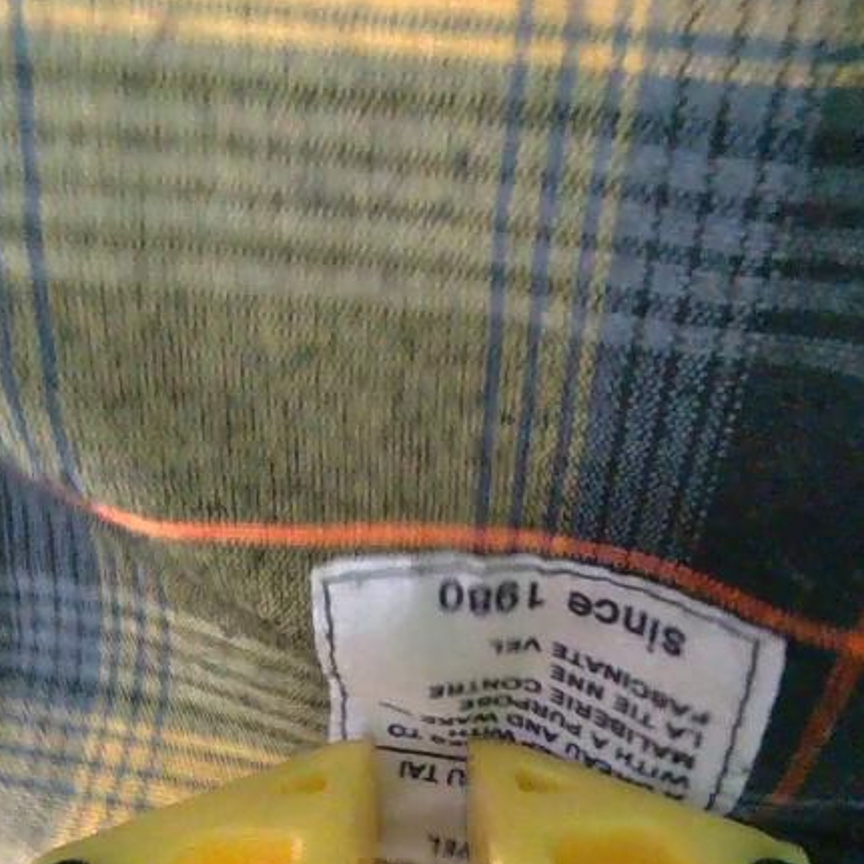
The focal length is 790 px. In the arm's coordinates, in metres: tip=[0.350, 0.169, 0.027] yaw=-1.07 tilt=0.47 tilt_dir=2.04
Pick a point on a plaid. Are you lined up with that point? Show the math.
Plaid: pixel (379, 291)
Going straight down, the gripper lands at: (424, 779)
Error right in the image ~ 0.000 m
Error up in the image ~ 0.059 m
Image right, in the arm's axes = (cos(yaw), sin(yaw)) = (cos(-1.07), sin(-1.07)) = (0.480, -0.877)
Image up, in the arm's axes = (-sin(yaw), cos(yaw)) = (0.877, 0.480)
Move = error right * image right + error up * image up = 0.000 * (0.480, -0.877) + 0.059 * (0.877, 0.480) = (0.052, 0.028) m
New position = tip + move = (0.350, 0.169) + (0.052, 0.028) = (0.402, 0.197) m
Length of the move = sqrt(0.052**2 + 0.028**2) = 0.059 m
Lined up (within 0.02 m)? 0.059 >= 0.02, so no
